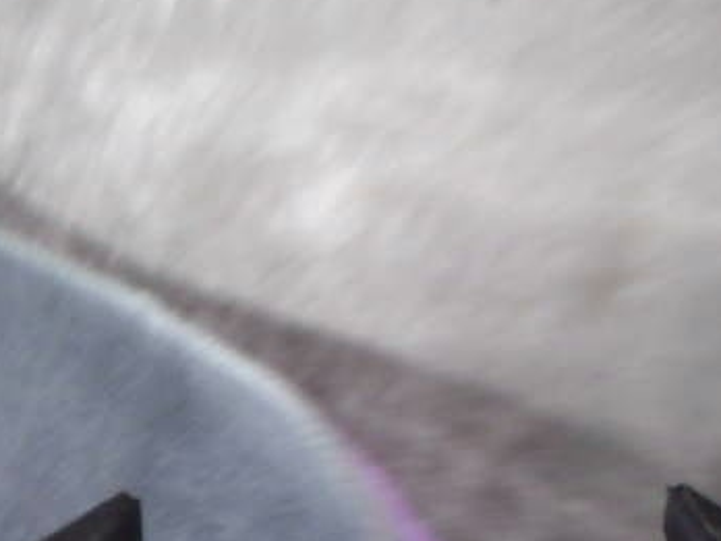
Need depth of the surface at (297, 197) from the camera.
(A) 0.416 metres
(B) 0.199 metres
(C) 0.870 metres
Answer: (B)
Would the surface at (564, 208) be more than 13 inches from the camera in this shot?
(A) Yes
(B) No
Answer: (B)
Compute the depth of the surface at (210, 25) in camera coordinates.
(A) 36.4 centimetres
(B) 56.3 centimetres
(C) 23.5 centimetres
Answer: (C)
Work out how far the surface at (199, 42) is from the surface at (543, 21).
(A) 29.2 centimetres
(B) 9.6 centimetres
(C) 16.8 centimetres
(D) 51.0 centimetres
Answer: (B)
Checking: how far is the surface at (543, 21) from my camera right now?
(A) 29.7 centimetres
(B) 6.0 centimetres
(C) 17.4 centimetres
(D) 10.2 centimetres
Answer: (C)
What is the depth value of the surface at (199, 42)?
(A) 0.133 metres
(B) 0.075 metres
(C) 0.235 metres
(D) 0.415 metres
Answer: (C)
